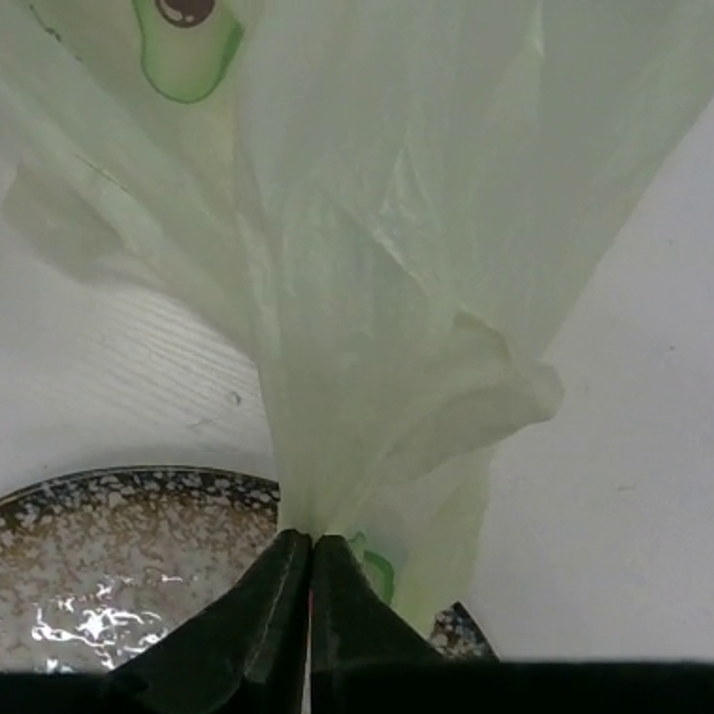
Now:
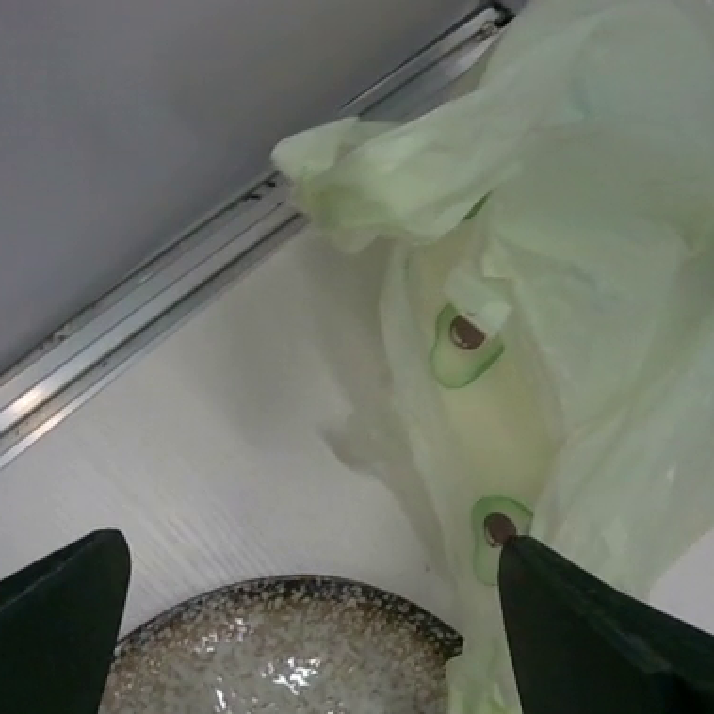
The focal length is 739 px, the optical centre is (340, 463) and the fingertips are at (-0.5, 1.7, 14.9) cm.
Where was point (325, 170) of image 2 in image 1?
out of view
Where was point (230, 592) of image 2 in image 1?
out of view
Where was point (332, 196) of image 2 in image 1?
out of view
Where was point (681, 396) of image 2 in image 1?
out of view
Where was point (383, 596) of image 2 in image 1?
[153, 475]
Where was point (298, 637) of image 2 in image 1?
[65, 571]
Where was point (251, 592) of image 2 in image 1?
out of view
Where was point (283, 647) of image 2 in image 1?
[50, 590]
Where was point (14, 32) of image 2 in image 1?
out of view
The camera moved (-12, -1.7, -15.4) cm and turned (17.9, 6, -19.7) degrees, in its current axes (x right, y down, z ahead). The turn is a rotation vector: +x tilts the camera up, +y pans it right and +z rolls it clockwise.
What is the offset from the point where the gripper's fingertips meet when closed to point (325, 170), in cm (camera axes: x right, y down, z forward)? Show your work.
In image 1: out of view, so can't triangulate
Estimated depth ≈ 29.9 cm
Right of the camera = (x - centre x) · depth / focal length = (325 - 340) · 29.9 / 739 = -0.6 cm
Down from the camera = (y - centre y) · depth / focal length = (170 - 463) · 29.9 / 739 = -11.9 cm
Offset = (right, down, depth) - fingertips = (-0.6, -11.9, 29.9) - (-0.5, 1.7, 14.9) = (-0.1, -13.6, 15.0) cm
Between the fingers? no
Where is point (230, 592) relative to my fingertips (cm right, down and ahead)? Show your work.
In image 1: out of view, so can't triangulate
Estimated depth ≈ 36.6 cm
Right of the camera = (x - centre x) · depth / focal length = (230 - 340) · 36.6 / 739 = -5.4 cm
Down from the camera = (y - centre y) · depth / focal length = (592 - 463) · 36.6 / 739 = 6.4 cm
Offset = (right, down, depth) - fingertips = (-5.4, 6.4, 36.6) - (-0.5, 1.7, 14.9) = (-4.9, 4.7, 21.7) cm
Between the fingers? no
